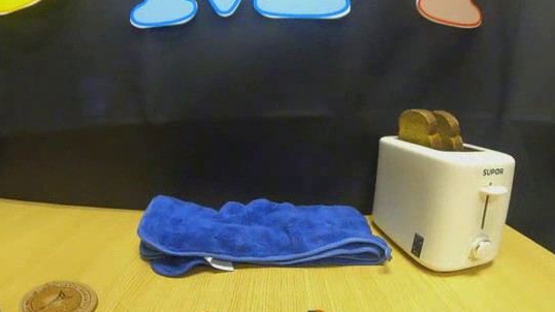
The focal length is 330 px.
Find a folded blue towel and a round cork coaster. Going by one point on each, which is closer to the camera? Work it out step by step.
Folded blue towel: at (257, 235), depth ≈ 43.0 cm
Round cork coaster: at (58, 303), depth ≈ 27.7 cm
Compare the depths: 27.7 < 43.0
Answer: round cork coaster
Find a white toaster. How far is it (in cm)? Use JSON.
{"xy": [443, 205], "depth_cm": 34.6}
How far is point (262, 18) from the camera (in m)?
0.503
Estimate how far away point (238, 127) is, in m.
0.554
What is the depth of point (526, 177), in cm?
54.1
